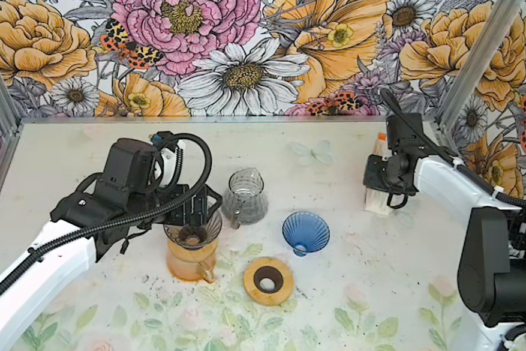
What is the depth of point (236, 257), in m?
0.98
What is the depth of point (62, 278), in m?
0.52
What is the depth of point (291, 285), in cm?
92.9
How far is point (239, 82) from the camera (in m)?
1.19
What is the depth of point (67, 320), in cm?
89.1
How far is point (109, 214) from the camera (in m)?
0.57
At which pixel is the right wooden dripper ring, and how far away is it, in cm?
(268, 299), 89.2 cm
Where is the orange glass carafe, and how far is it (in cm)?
(184, 264), 89.4 cm
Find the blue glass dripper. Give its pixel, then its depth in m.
(304, 232), 0.975 m
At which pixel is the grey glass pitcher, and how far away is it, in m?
(250, 204), 0.989 m
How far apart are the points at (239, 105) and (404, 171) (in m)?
0.58
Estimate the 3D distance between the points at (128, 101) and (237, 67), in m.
0.31
